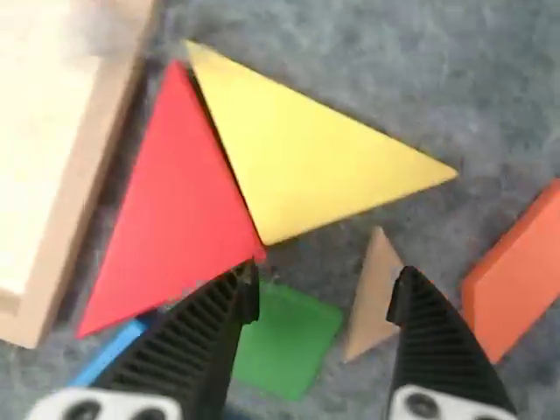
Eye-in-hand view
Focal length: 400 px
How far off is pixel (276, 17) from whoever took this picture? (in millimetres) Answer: approx. 131 mm
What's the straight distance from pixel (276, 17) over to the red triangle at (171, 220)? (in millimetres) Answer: approx. 75 mm
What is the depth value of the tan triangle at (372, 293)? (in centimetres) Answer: approx. 13.4 cm
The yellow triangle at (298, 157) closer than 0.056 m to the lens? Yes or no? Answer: no
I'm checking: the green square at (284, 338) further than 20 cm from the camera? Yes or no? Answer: no
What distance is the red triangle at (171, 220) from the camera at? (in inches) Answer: approx. 5.0 in
